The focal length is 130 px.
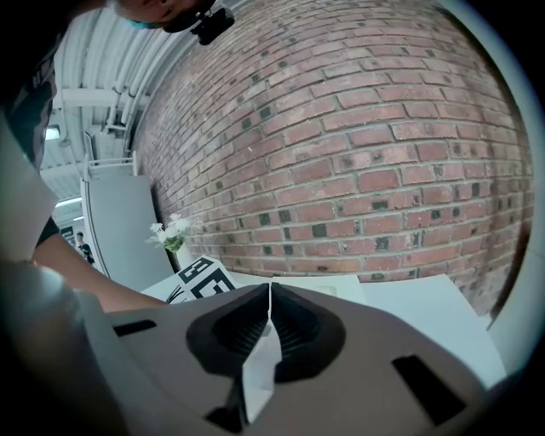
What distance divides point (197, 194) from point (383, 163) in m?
0.744

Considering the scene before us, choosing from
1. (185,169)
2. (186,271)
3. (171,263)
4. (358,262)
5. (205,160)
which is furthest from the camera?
(171,263)

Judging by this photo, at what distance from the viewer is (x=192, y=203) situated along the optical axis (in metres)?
0.627

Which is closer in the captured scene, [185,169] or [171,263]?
[185,169]

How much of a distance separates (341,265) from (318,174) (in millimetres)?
279

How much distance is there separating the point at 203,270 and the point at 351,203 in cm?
35.8

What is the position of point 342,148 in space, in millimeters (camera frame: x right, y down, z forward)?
(185, -186, 286)

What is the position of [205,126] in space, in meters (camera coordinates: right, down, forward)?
(-0.303, -0.428, 0.474)

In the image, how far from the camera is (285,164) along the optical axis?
0.366 meters

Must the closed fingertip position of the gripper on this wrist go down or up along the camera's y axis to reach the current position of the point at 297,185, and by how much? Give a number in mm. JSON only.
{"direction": "up", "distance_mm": 154}

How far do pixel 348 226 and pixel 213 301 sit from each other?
1.173 feet

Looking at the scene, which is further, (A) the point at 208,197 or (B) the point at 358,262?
(A) the point at 208,197

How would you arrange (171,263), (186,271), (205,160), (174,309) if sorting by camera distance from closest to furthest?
1. (174,309)
2. (186,271)
3. (205,160)
4. (171,263)

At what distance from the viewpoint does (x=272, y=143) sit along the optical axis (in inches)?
14.47

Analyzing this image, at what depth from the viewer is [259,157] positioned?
0.400 metres

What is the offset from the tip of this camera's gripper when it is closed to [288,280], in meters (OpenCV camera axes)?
(0.054, 0.122, 0.241)

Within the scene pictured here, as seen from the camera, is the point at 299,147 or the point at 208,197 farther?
the point at 208,197

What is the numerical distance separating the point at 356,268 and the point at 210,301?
1.328 feet

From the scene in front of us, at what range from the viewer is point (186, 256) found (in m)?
0.494

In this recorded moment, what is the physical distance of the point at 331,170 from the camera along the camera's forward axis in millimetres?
313

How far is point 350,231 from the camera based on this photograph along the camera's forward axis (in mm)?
324

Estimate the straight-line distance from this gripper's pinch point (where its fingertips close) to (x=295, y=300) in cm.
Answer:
3.9

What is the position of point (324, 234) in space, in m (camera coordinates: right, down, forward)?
(0.155, 0.044, 0.360)

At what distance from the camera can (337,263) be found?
1.173 ft

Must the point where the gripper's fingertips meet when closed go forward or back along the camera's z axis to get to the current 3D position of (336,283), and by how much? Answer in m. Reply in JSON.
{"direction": "forward", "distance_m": 0.176}

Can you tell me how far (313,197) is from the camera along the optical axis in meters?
0.352

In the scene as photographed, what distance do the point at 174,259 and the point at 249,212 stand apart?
0.989 meters
